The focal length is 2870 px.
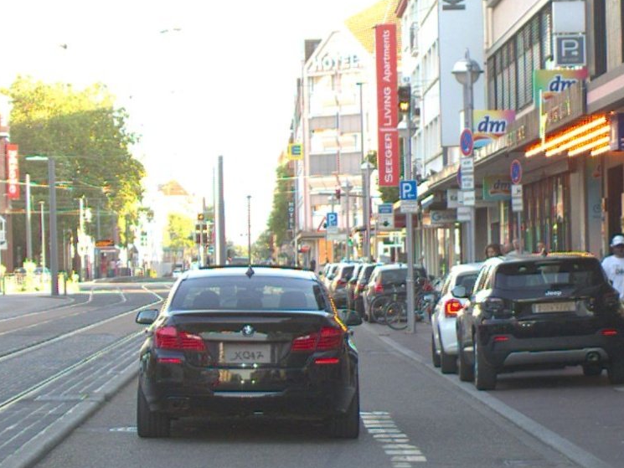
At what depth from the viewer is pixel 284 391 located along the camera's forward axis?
23086 mm

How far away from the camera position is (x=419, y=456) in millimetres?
21929

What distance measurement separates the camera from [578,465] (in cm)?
2134

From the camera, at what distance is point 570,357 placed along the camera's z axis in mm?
32843

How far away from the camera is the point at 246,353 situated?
23085 mm

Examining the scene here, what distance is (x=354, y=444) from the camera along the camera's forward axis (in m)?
23.5

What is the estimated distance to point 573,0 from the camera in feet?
212
